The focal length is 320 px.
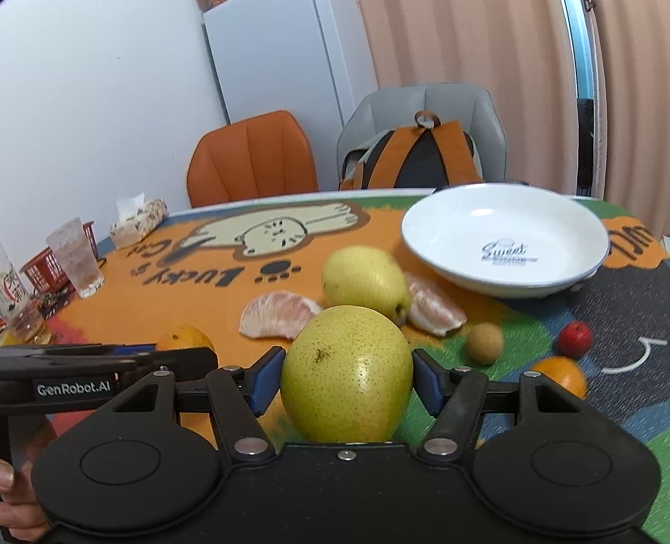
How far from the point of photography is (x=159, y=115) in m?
0.91

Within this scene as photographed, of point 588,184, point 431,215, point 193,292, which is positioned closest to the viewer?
point 431,215

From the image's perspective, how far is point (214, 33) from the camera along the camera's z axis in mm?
966

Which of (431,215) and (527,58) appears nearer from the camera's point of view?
(431,215)

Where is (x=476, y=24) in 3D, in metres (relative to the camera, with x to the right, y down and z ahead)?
(0.599, -1.081, 0.988)

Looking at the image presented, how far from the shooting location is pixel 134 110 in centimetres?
81.1

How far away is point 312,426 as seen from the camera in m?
0.11

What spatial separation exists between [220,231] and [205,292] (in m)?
0.20

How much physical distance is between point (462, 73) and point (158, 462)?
61.20 inches

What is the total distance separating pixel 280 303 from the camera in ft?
0.89

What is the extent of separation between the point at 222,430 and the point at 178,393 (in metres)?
0.03

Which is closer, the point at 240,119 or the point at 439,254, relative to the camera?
the point at 439,254

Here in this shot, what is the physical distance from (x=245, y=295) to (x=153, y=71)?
3.428ft

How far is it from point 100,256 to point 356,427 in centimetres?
77.4

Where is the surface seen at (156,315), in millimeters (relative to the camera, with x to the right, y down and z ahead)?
(-213, 51, 340)

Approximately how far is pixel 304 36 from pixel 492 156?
2.531 ft

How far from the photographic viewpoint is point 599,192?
3.688 ft

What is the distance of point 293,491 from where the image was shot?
0.147 ft

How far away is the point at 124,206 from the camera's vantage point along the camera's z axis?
0.61m

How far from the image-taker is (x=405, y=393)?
115mm

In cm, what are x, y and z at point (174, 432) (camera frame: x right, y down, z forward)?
(-3.4, 3.4, 5.6)

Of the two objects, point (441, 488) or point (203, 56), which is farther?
point (203, 56)

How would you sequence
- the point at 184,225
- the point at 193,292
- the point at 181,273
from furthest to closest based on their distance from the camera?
the point at 184,225 > the point at 181,273 > the point at 193,292
